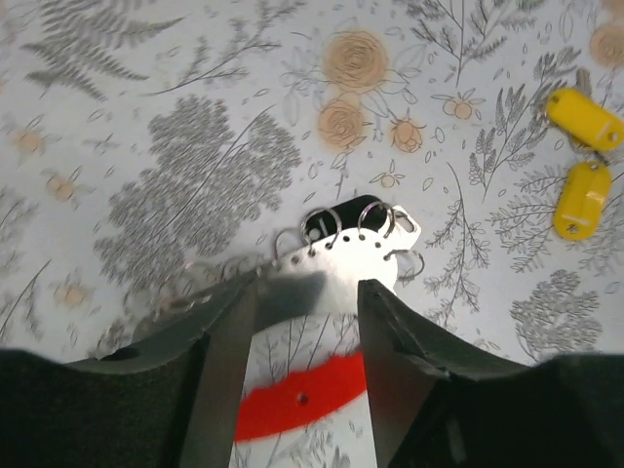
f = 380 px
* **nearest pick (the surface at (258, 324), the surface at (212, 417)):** surface at (212, 417)
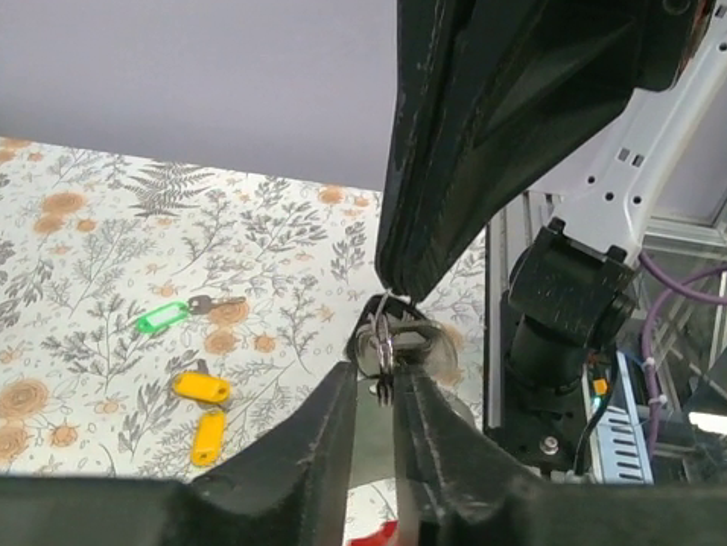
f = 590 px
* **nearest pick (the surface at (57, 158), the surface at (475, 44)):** surface at (475, 44)
